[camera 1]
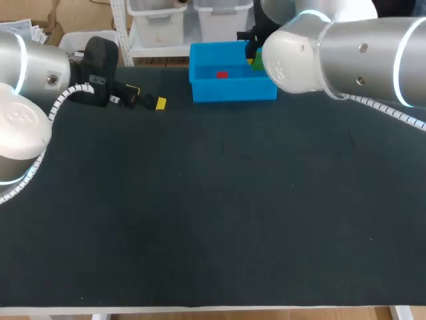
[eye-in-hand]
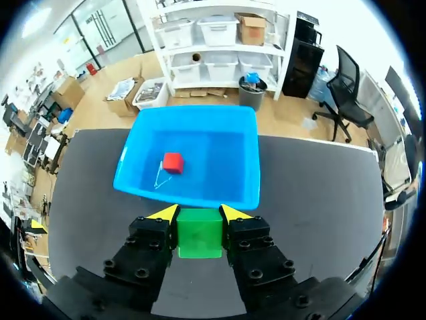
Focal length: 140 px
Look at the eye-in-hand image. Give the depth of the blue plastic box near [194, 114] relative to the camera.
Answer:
~0.255 m
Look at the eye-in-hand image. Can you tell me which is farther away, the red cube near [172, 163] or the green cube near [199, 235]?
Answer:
The red cube
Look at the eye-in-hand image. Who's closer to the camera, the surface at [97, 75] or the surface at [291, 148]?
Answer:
The surface at [291, 148]
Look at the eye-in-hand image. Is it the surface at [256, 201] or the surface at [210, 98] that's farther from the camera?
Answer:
The surface at [210, 98]
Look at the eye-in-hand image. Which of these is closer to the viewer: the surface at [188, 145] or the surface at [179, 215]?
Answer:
The surface at [179, 215]
